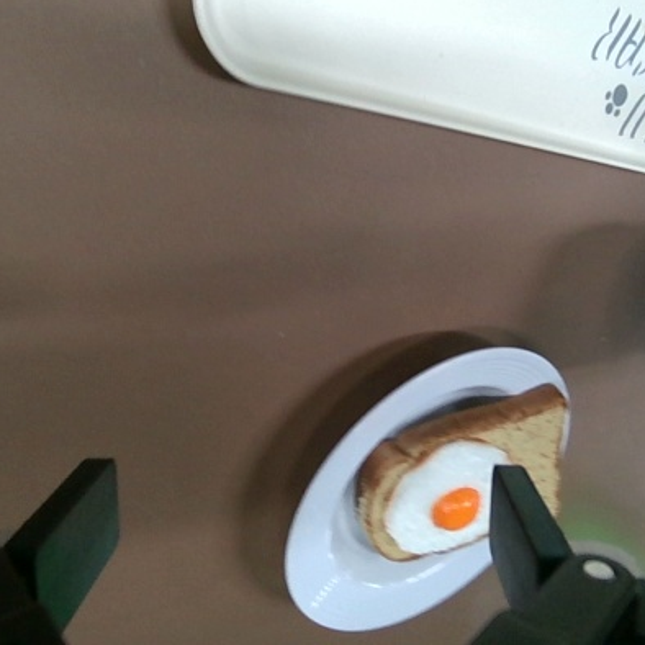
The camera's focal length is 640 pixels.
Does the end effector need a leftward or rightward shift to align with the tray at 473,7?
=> Right
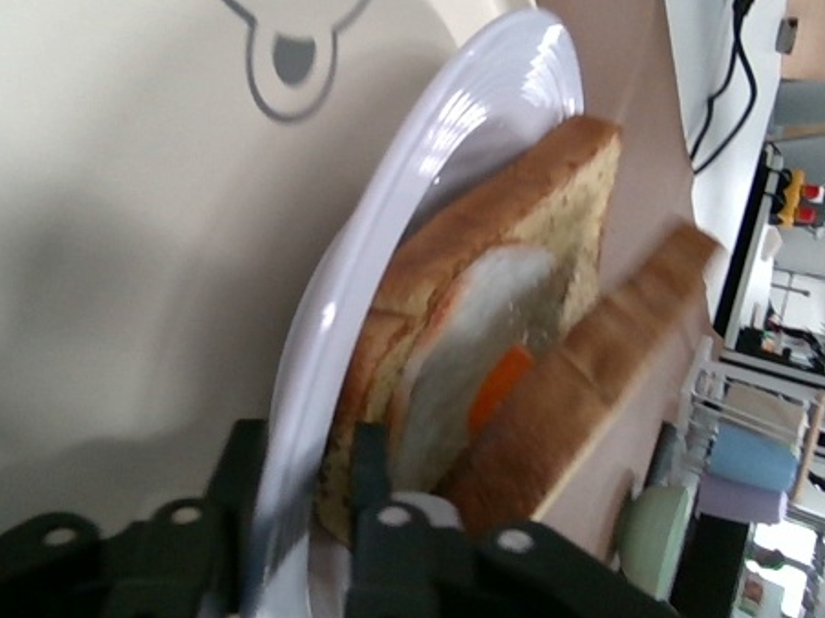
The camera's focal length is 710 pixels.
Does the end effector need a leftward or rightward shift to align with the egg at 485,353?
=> Right
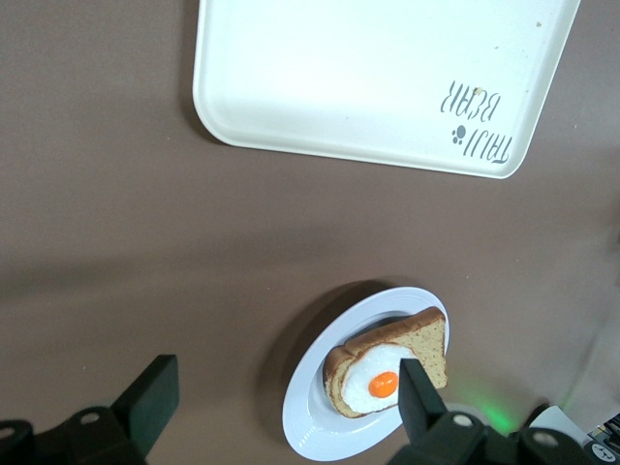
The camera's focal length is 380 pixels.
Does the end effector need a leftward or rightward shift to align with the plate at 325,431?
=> Right
